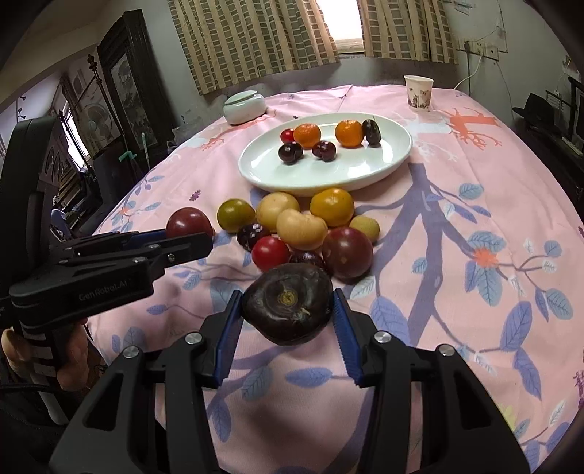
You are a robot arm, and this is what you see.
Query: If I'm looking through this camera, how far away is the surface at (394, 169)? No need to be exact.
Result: 0.22 meters
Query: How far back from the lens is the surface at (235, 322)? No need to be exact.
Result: 0.10 meters
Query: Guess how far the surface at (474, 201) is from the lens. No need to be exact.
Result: 0.19 meters
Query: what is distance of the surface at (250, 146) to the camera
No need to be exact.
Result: 0.35 meters
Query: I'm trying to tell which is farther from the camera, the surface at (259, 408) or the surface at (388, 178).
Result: the surface at (388, 178)
